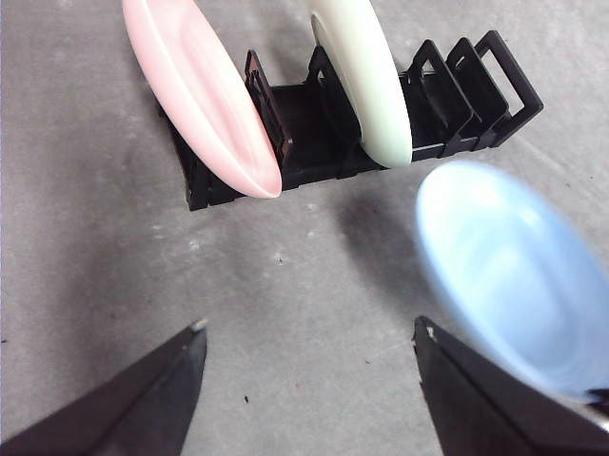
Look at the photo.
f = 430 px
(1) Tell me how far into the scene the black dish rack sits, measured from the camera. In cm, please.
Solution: 47.7
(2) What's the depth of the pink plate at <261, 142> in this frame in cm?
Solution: 39.8
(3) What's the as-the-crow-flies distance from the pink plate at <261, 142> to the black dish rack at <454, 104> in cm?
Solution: 22.6
